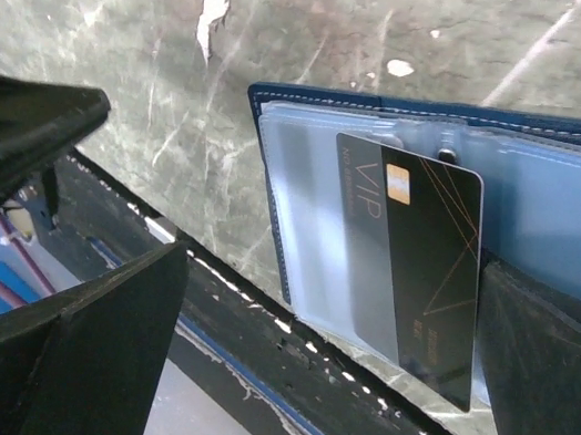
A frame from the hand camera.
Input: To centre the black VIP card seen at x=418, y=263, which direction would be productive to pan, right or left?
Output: Right.
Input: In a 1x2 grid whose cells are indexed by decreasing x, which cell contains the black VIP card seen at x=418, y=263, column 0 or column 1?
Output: Column 0.
